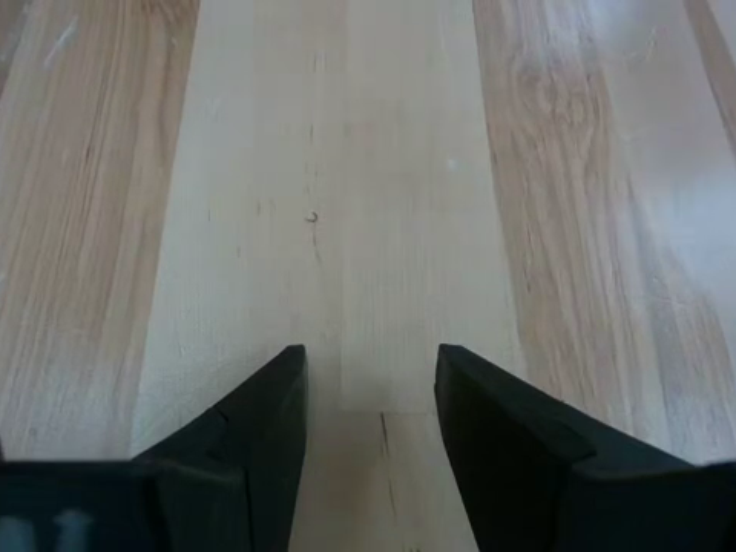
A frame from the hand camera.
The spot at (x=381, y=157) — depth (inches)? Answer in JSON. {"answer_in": 5.8}
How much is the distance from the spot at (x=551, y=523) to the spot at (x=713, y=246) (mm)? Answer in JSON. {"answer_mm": 136}
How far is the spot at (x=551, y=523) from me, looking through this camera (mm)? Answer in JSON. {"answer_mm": 63}
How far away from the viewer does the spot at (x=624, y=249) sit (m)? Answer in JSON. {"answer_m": 0.154}
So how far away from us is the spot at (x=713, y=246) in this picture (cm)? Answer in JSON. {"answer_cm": 16.1}
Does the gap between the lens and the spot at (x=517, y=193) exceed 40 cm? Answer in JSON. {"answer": false}
